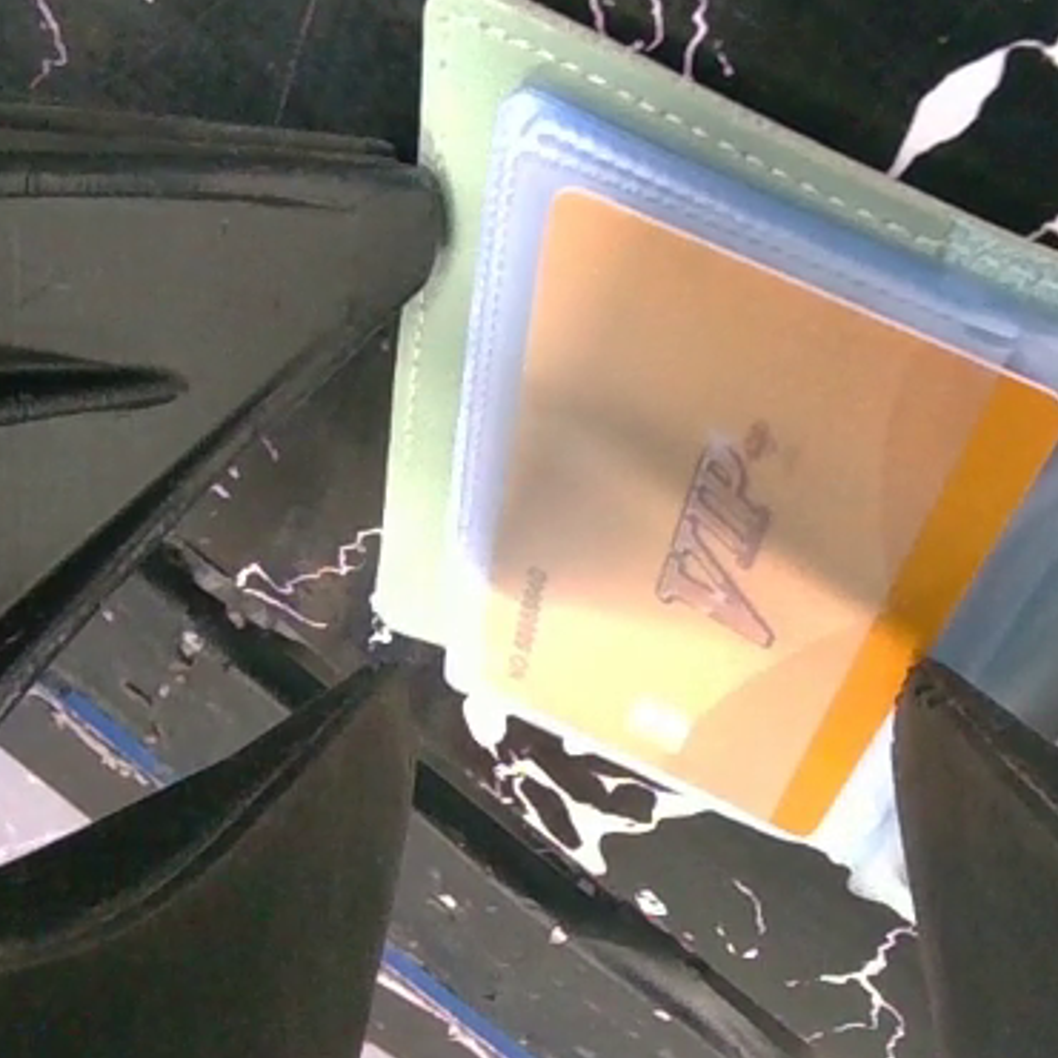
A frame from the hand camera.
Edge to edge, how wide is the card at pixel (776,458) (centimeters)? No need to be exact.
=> around 6 centimeters
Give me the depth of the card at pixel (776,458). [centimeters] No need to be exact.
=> around 14 centimeters
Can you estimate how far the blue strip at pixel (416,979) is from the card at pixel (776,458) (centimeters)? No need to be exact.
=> around 21 centimeters
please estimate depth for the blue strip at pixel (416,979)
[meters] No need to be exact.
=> around 0.30 meters
